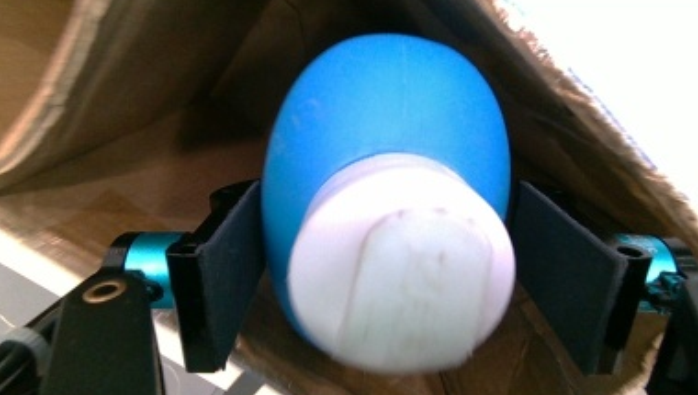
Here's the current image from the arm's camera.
Please determine whether the point at column 100, row 223 is closer to the camera than the point at column 539, row 10. -> yes
What's the 3D distance the point at column 107, row 166 to the point at column 539, row 10? -> around 8.9 in
Which has more distance from the camera: the point at column 78, row 33 or the point at column 107, row 166? -> the point at column 107, row 166
In this picture, how far from the camera is the point at column 256, row 8? -> around 7.7 in
